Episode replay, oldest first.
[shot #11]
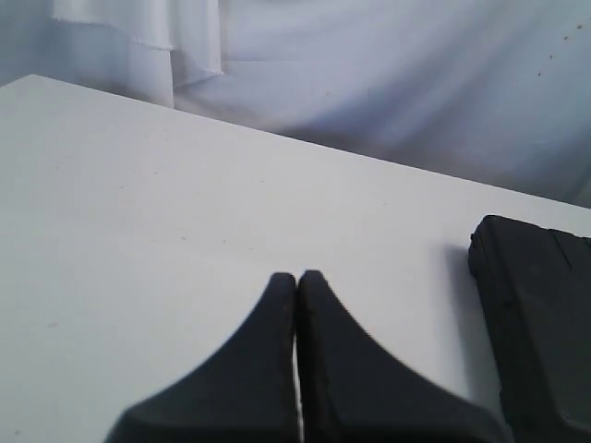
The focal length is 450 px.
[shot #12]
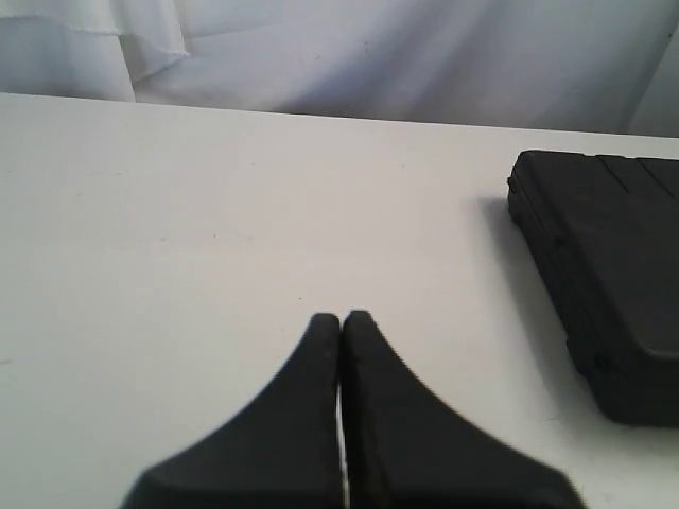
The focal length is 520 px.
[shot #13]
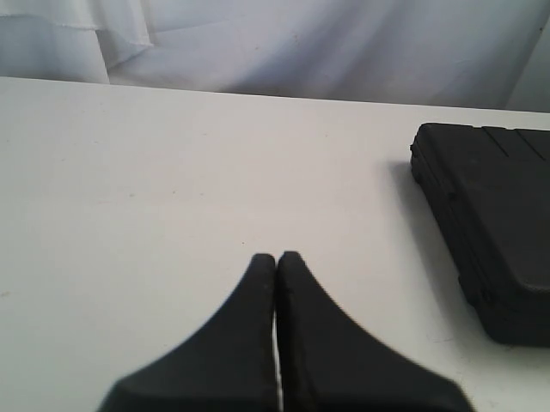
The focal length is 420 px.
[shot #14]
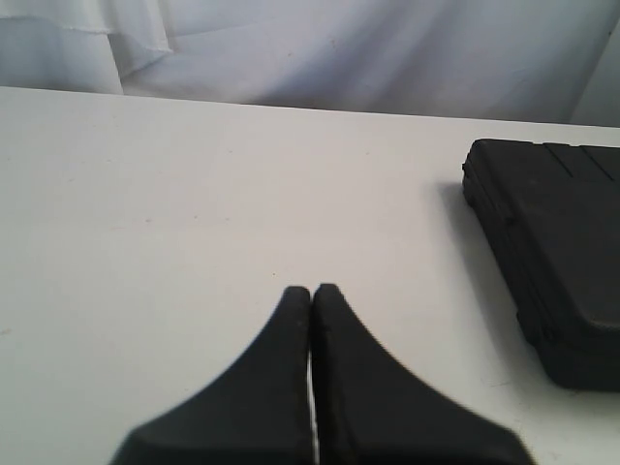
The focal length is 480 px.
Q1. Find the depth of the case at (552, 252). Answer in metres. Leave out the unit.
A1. 0.340

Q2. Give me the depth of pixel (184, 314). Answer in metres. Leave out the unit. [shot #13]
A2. 0.324

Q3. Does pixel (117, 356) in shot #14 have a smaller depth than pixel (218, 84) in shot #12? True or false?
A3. True.

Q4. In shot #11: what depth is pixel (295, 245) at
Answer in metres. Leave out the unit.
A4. 0.498

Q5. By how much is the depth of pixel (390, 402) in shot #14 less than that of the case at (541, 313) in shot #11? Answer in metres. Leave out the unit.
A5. 0.321

